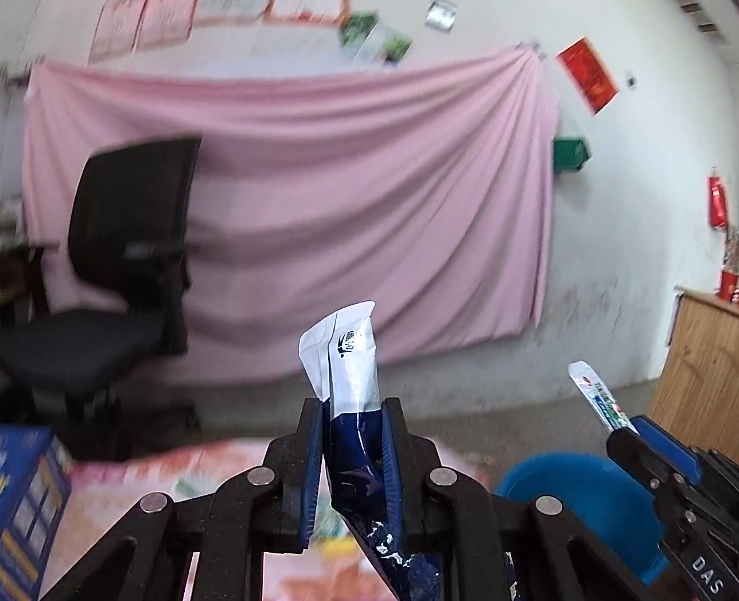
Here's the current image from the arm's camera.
how far apart the spot at pixel (496, 374) and the spot at pixel (384, 256)
Measure in meters.
Answer:
~0.693 m
I need the actual distance from the spot at pixel (610, 115) to the spot at pixel (481, 276), not the on-screen one. Measure in meters.
Answer:
The distance is about 1.136 m.
From the spot at pixel (407, 531), how far is the spot at pixel (430, 504), in meters?
Answer:
Looks like 0.011 m.
What distance separates the spot at pixel (384, 256) from the camera, in meters?
Answer:
1.086 m from the camera.
How far is the spot at pixel (496, 374) from where the picture was taken, in meters?
Answer:
1.350 m.
